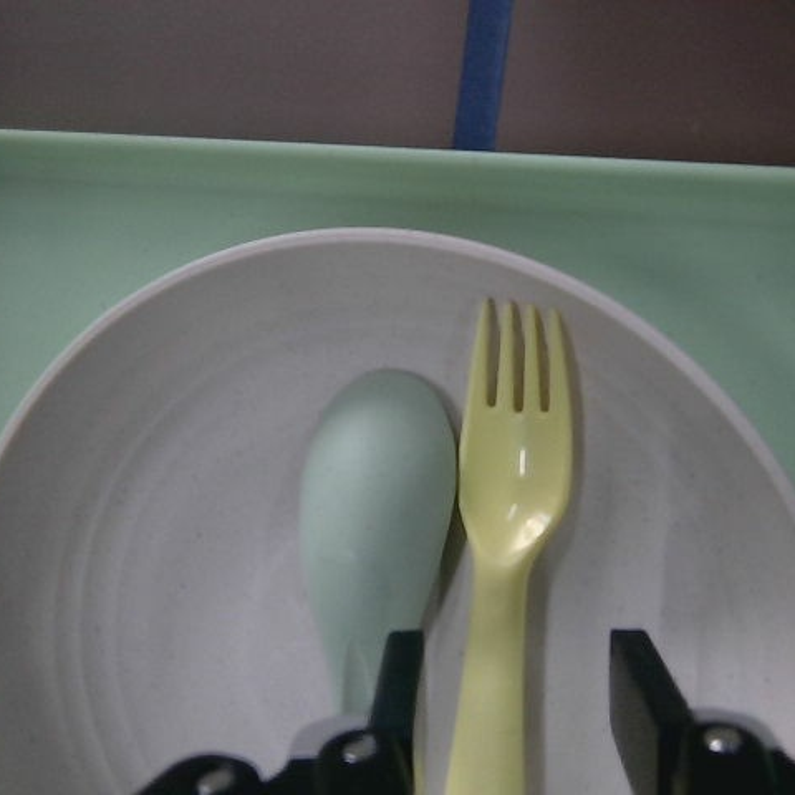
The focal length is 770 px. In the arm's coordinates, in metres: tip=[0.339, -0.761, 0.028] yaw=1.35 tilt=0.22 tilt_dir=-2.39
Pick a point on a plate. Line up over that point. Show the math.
Plate: pixel (133, 633)
Going straight down, the gripper lands at: (520, 665)
Error right in the picture ~ -0.095 m
Error up in the picture ~ 0.003 m
Picture right, in the arm's axes = (cos(yaw), sin(yaw)) = (cos(1.35), sin(1.35)) = (0.219, 0.976)
Picture up, in the arm's axes = (-sin(yaw), cos(yaw)) = (-0.976, 0.219)
Move = error right * picture right + error up * picture up = -0.095 * (0.219, 0.976) + 0.003 * (-0.976, 0.219) = (-0.024, -0.092) m
Target = tip + move = (0.339, -0.761) + (-0.024, -0.092) = (0.315, -0.853) m
Distance to move = sqrt((-0.024)**2 + (-0.092)**2) = 0.095 m
Lined up before the move (within 0.02 m)? 0.095 >= 0.02, so no
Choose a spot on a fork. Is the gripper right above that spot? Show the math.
Fork: pixel (515, 439)
Going straight down, the gripper lands at: (520, 665)
Error right in the picture ~ 0.001 m
Error up in the picture ~ 0.049 m
Picture right, in the arm's axes = (cos(yaw), sin(yaw)) = (cos(1.35), sin(1.35)) = (0.219, 0.976)
Picture up, in the arm's axes = (-sin(yaw), cos(yaw)) = (-0.976, 0.219)
Move = error right * picture right + error up * picture up = 0.001 * (0.219, 0.976) + 0.049 * (-0.976, 0.219) = (-0.048, 0.012) m
Target = tip + move = (0.339, -0.761) + (-0.048, 0.012) = (0.291, -0.749) m
Distance to move = sqrt((-0.048)**2 + 0.012**2) = 0.049 m
Lined up (within 0.02 m)? 0.049 >= 0.02, so no
